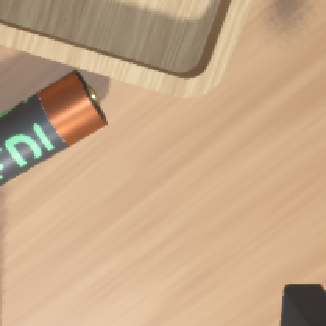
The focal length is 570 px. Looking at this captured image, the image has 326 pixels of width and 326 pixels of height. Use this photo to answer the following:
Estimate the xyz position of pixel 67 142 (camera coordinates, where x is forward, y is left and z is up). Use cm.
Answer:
(17.9, 3.0, 0.6)

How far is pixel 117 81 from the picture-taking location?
19.3 cm

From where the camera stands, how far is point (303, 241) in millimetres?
218

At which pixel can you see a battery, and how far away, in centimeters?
(2,148), 17.4 centimeters

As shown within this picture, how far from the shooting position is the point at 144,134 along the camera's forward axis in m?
0.200

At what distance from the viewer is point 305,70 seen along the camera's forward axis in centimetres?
20.0

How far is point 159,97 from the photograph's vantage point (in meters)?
0.196

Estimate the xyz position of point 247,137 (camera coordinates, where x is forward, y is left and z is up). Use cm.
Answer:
(20.4, -2.9, 0.9)

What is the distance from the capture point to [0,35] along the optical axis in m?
0.167

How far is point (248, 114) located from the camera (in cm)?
20.2

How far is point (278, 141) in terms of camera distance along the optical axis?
20.6cm
